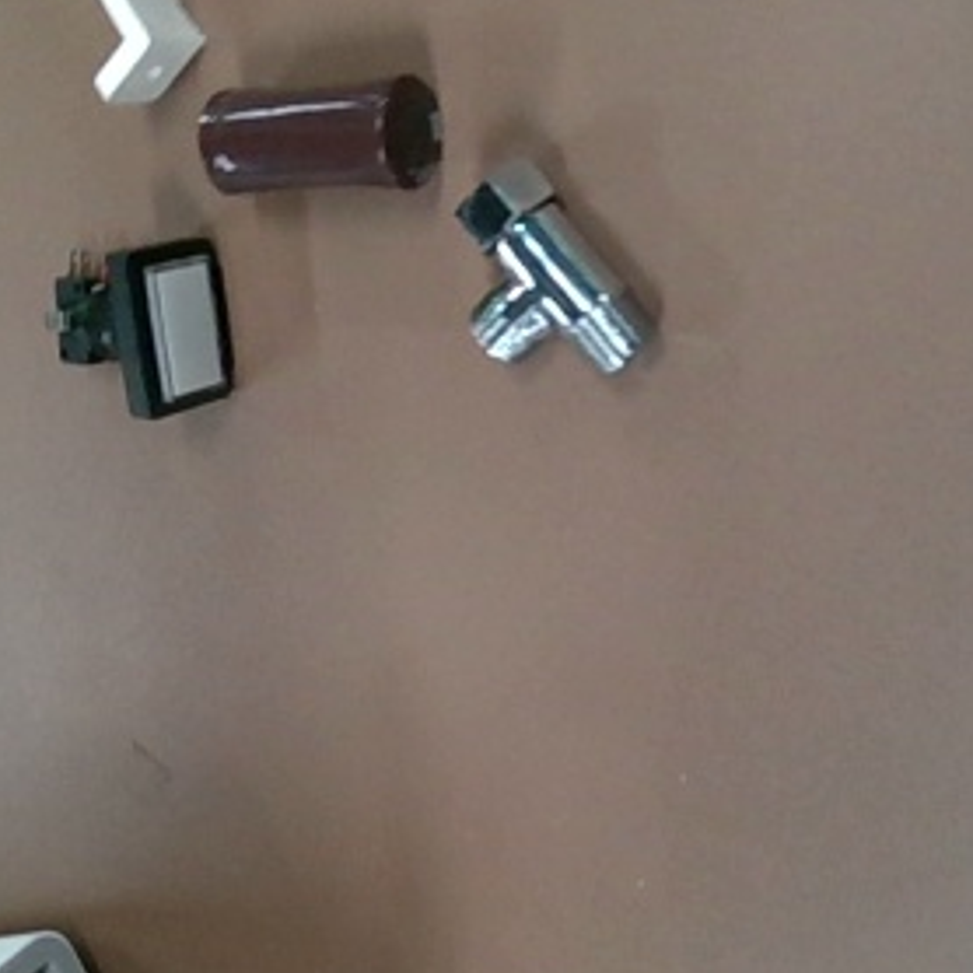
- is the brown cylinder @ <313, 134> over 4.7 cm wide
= nope
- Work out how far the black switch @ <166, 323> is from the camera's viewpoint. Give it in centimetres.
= 40.2
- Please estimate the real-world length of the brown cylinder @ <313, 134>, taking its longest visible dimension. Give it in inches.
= 2.6
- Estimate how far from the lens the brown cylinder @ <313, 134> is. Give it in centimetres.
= 35.2
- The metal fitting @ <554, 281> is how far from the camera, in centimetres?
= 34.1
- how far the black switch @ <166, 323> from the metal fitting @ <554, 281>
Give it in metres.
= 0.126
